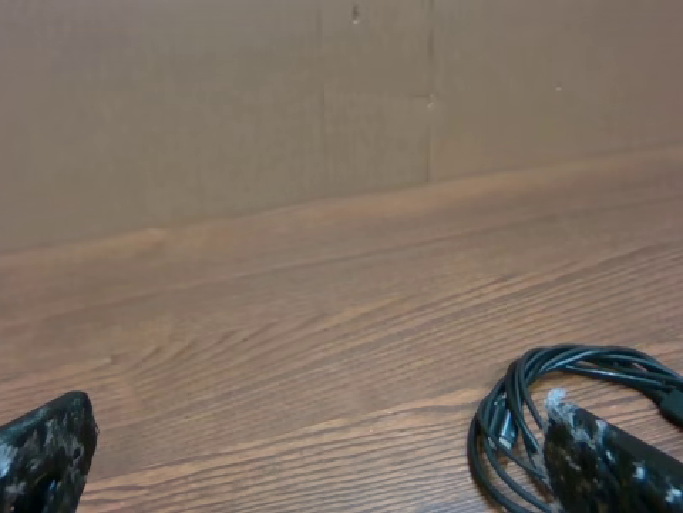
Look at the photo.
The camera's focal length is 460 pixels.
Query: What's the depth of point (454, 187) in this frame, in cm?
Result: 65.0cm
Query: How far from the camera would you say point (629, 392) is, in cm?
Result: 31.6cm
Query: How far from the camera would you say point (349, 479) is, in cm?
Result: 27.2cm
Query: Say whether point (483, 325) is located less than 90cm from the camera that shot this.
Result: Yes
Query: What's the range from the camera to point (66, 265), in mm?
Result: 521mm
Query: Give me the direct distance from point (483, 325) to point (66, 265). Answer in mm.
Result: 458mm
